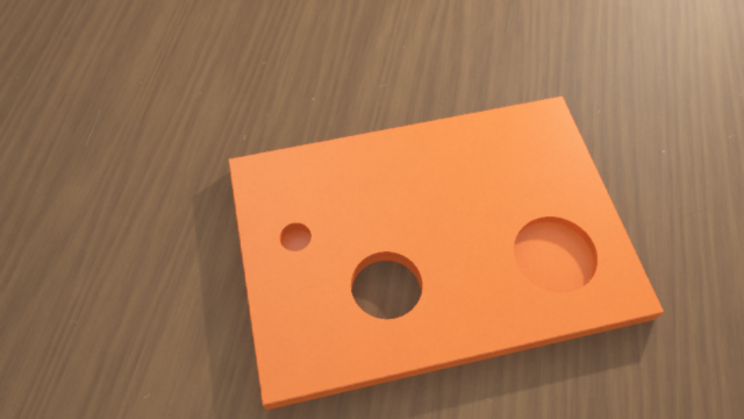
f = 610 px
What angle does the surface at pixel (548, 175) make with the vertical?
approximately 90 degrees
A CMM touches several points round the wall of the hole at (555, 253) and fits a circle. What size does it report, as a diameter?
approximately 4 cm
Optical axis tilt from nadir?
approximately 28 degrees
